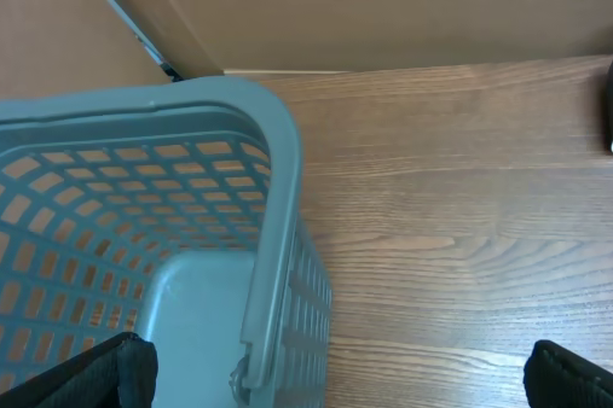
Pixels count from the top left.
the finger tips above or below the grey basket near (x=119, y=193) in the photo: Below
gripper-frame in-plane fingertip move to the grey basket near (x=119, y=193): Left by 20 centimeters, then down by 7 centimeters
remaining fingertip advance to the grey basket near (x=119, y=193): 26 centimeters
